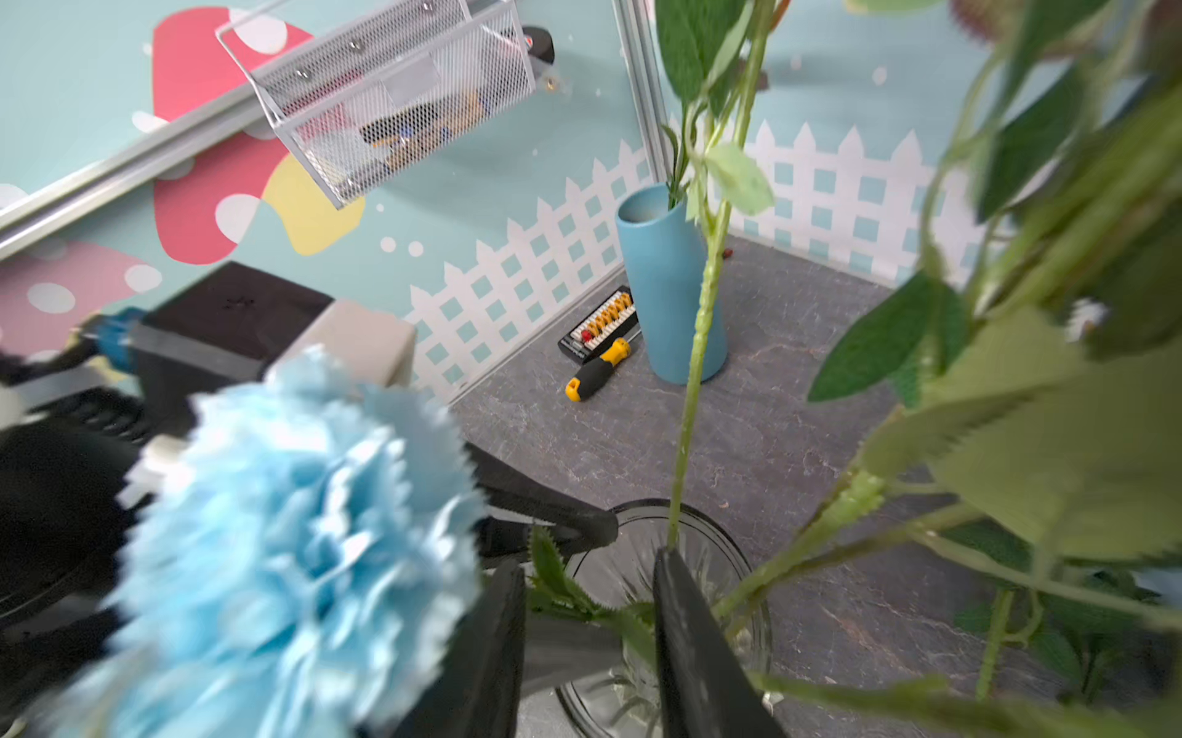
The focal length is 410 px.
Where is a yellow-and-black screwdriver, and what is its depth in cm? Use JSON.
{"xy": [593, 375], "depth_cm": 55.3}
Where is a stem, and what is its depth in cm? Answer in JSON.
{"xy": [1003, 601], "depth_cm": 27.7}
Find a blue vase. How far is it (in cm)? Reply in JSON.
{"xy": [662, 244], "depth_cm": 40.0}
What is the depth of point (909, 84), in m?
0.42
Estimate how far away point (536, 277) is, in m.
0.74
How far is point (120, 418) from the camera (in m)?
0.12
